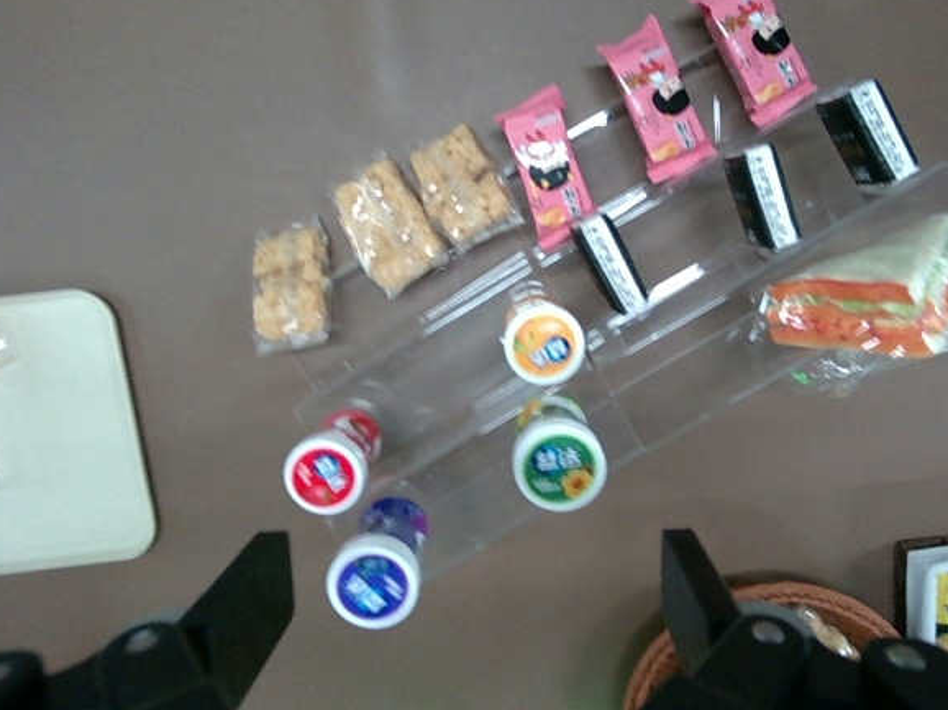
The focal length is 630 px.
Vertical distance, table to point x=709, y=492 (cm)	0.0
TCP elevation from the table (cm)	45.1
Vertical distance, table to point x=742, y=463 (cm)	0.0
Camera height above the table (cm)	59.7
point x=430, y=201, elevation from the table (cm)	3.7
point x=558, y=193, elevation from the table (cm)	6.6
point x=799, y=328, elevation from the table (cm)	17.7
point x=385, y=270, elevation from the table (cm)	4.4
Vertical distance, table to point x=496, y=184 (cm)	4.7
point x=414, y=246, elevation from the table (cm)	4.9
